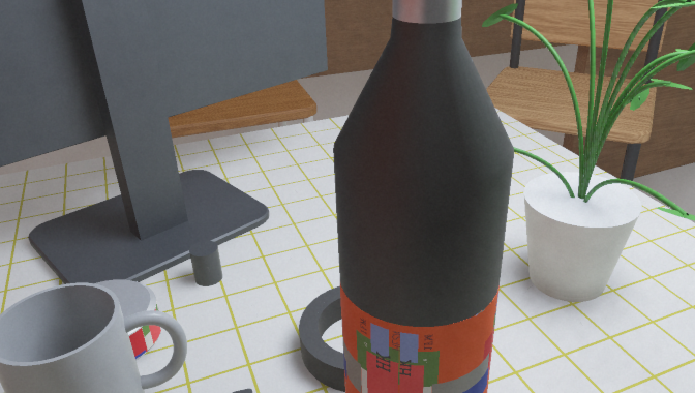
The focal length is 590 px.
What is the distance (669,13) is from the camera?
392 mm

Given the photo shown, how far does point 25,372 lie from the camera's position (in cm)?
36.1

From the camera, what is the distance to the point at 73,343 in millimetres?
447

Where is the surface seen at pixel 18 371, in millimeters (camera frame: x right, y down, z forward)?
(-195, 104, 361)

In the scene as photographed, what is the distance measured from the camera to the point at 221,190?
72.2 centimetres

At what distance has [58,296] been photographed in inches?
16.75

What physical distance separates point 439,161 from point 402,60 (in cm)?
4.6

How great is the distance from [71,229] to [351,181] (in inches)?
19.46

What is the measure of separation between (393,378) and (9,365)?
0.753 feet

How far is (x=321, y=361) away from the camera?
451 millimetres

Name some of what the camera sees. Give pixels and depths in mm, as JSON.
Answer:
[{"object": "cylinder", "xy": [206, 263], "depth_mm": 563}, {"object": "monitor", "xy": [95, 74], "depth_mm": 553}, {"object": "bottle", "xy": [421, 227], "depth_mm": 260}, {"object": "mug", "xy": [83, 376], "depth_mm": 375}]

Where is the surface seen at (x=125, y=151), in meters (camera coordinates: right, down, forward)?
(-0.216, -0.044, 0.586)

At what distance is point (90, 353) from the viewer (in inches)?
14.69

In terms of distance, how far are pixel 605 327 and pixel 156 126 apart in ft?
1.520

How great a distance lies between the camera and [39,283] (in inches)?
23.23
